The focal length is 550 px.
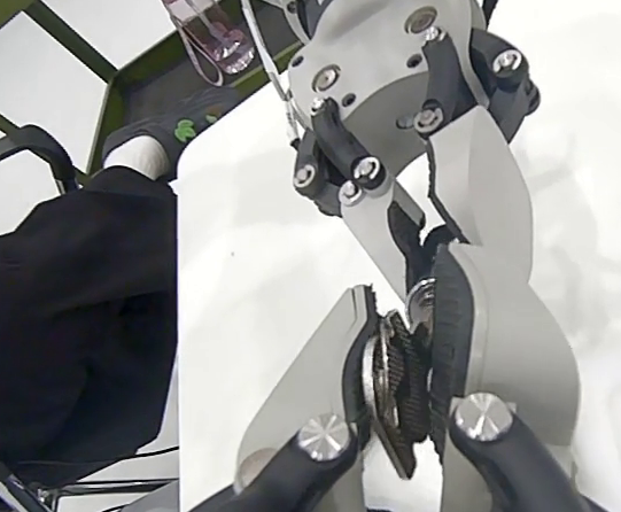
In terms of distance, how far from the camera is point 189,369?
470 millimetres

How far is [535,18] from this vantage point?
41.3 cm

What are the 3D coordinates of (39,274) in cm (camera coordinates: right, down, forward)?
(-24.2, 1.8, 54.2)

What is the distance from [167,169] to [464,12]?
2.155 ft

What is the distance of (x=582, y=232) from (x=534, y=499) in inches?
10.83

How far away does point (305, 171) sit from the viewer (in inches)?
7.94

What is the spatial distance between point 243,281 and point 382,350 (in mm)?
376

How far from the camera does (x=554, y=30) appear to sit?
1.297ft

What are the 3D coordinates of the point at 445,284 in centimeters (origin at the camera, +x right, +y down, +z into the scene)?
(2.7, 0.6, 11.0)

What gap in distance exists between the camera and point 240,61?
3.450 ft

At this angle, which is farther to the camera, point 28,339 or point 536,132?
point 28,339

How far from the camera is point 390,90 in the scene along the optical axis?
0.611ft

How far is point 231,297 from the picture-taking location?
48.1cm

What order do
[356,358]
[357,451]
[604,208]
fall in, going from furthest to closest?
[604,208] > [356,358] > [357,451]

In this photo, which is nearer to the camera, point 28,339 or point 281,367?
point 281,367

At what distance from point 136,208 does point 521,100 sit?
0.557 metres

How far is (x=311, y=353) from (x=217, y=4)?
1.113 m

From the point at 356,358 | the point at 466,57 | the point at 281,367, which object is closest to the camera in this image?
the point at 356,358

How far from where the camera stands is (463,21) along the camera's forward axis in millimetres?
183

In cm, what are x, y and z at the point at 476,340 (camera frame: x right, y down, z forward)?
(2.8, 1.5, 9.0)

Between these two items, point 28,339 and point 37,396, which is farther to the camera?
point 37,396

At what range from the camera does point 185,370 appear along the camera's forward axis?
47.3cm

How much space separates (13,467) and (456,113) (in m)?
0.688
